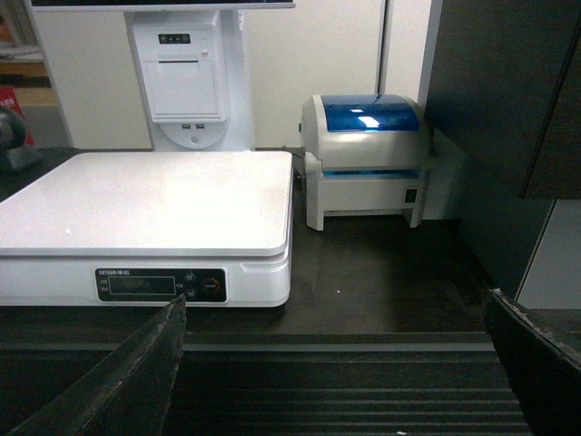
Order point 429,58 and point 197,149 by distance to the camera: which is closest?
From the camera's viewpoint, the closer of point 429,58 and point 197,149 is point 429,58.

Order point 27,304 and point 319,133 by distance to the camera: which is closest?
From the camera's viewpoint, the closer of point 27,304 and point 319,133 is point 27,304.

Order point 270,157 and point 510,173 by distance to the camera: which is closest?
From the camera's viewpoint, the closer of point 270,157 and point 510,173 is point 510,173.

